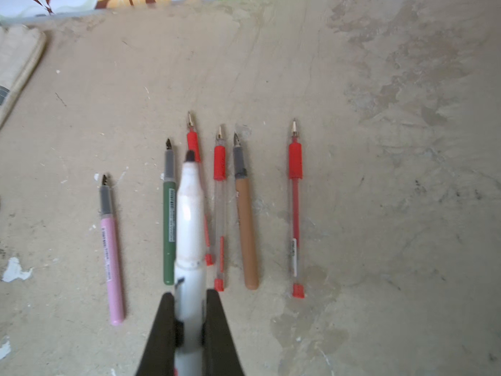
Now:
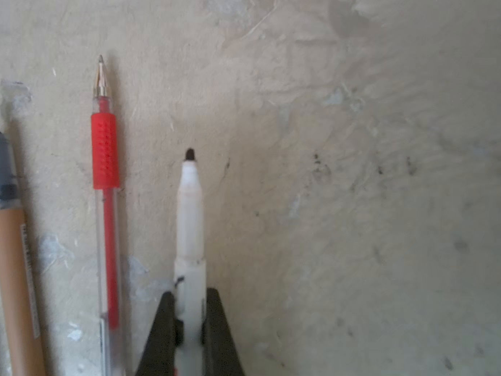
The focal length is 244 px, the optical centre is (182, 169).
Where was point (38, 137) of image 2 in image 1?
[255, 151]
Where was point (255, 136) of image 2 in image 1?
[379, 167]
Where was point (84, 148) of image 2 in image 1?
[280, 160]
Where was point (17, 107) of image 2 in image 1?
[244, 136]
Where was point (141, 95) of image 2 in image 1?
[312, 139]
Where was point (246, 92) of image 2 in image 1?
[373, 145]
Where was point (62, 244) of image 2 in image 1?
[266, 203]
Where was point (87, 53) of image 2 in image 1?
[282, 116]
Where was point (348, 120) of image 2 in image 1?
[436, 166]
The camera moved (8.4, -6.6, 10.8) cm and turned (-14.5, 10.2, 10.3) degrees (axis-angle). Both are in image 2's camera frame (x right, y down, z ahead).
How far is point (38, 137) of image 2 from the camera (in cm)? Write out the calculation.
Same point in image 1: (255, 151)
Lens distortion: small
With the camera's turn undone = (255, 151) rotated by (14.5, -10.2, -10.3) degrees = (202, 79)
Disparity in x = 202 − 38 = 164 px
Pixels from centre = 202 − 182 = 20 px
Depth = (focal length × move right − pixels from centre × move ahead) ÷ disparity = (244 × 8.4 − 20 × 10.8) ÷ 164 = (2049.6 − 216) ÷ 164 = 1833.6 ÷ 164 = 11.2 cm
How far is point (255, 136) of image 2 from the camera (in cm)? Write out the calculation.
Same point in image 1: (379, 167)
Lens distortion: small
With the camera's turn undone = (379, 167) rotated by (14.5, -10.2, -10.3) degrees = (315, 78)
Disparity in x = 315 − 255 = 60 px
Pixels from centre = 315 − 182 = 133 px
Depth = (focal length × move right − pixels from centre × move ahead) ÷ disparity = (244 × 8.4 − 133 × 10.8) ÷ 60 = (2049.6 − 1436.4) ÷ 60 = 613.2 ÷ 60 = 10.2 cm
